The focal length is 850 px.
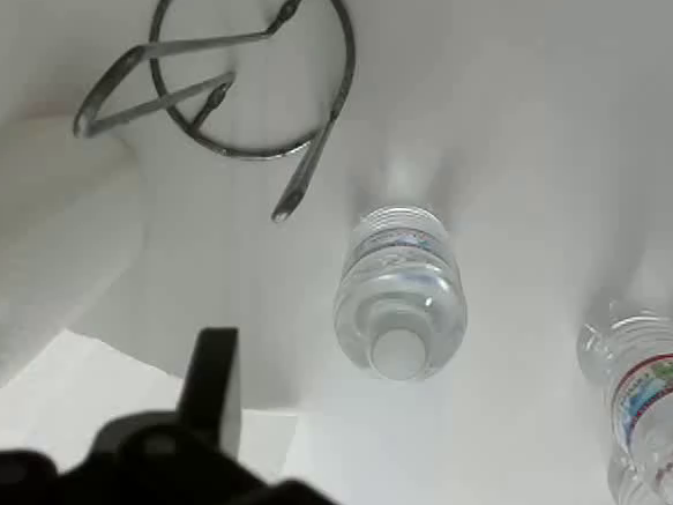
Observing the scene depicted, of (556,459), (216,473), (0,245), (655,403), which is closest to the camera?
(216,473)

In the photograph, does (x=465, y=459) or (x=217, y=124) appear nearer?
(x=217, y=124)

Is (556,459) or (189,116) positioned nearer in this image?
(189,116)

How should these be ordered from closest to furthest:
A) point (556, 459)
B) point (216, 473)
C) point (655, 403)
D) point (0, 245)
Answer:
point (216, 473) < point (0, 245) < point (655, 403) < point (556, 459)

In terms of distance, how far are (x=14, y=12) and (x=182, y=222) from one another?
166mm

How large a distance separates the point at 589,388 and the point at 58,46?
41.0 cm

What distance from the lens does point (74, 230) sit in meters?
0.431

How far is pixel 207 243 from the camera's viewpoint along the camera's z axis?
0.555 meters

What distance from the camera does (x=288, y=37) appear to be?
0.517 m

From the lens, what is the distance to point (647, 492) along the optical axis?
0.525 metres

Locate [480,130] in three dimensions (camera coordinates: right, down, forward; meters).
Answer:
(0.089, -0.076, 0.527)

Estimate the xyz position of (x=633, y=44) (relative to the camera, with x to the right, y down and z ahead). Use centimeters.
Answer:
(17.4, -12.2, 50.7)

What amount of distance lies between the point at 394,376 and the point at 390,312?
1.09 inches

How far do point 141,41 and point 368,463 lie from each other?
0.322m

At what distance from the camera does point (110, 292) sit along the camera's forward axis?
1.874 feet

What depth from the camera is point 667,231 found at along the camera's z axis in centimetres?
53.8

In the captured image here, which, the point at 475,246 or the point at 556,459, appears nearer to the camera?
the point at 475,246

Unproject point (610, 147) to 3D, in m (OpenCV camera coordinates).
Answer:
(0.167, -0.064, 0.525)

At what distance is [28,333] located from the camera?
1.215 feet

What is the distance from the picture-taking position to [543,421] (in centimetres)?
58.0

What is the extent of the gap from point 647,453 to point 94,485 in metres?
0.383

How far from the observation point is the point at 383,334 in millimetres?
367
